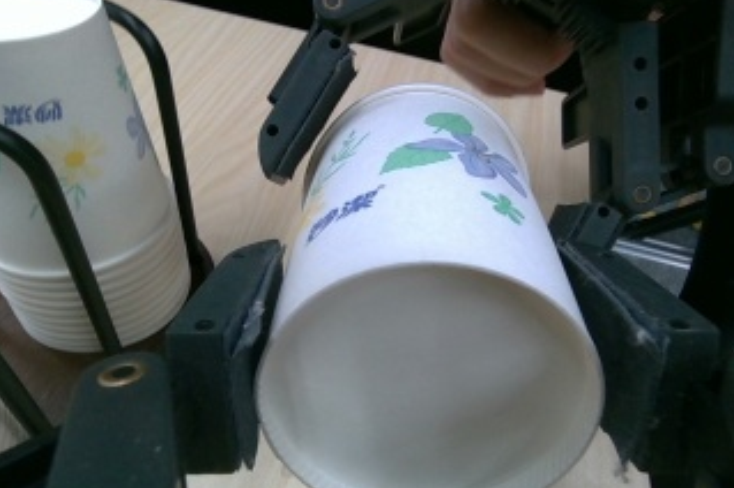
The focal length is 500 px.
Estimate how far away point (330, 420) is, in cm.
7.4
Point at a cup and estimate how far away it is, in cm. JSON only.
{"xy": [429, 392], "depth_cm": 7.1}
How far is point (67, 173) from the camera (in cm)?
15.5
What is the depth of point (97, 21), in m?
0.145
